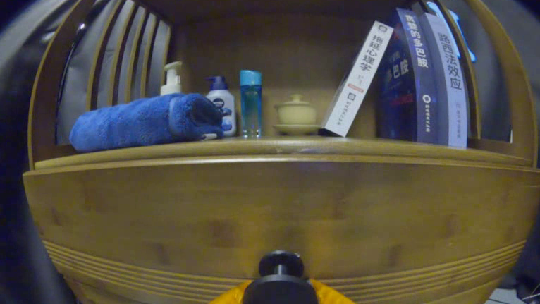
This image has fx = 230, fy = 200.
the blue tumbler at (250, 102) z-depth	40.6 cm
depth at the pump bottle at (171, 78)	41.4 cm
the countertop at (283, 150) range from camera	12.5 cm
